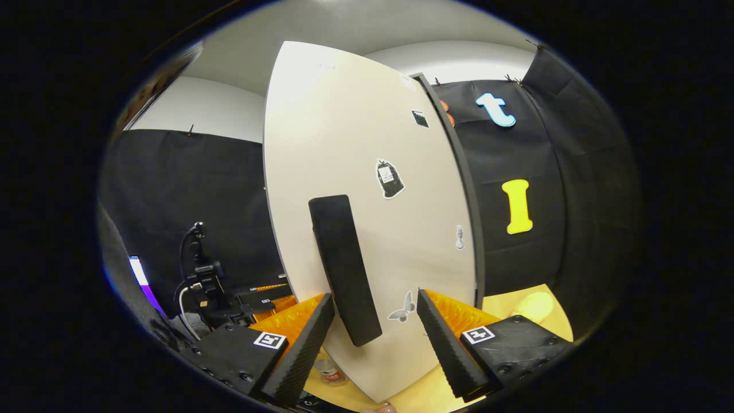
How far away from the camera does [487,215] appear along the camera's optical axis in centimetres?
71.0

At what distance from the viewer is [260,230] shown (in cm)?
103.5

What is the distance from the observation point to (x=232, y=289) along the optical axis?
826mm

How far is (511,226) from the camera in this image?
660 mm

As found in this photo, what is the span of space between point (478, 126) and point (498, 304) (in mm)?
908

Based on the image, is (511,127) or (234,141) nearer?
(511,127)

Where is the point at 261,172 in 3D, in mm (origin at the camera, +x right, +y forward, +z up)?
(-776, 1146, 311)

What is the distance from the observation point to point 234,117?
3.666 ft

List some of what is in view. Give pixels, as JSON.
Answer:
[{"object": "cabinet door", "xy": [367, 172]}]

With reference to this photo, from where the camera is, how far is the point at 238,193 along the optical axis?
963 mm

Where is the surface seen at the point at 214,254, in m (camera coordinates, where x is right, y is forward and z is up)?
(-0.954, 0.814, -0.310)

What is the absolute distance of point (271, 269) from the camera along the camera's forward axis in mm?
1018

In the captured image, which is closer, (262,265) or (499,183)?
(499,183)

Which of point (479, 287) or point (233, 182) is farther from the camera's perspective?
point (233, 182)

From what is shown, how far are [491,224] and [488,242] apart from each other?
97mm

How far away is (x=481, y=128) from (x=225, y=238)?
5.196 feet

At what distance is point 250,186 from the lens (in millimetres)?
1053

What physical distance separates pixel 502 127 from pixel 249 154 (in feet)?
5.27
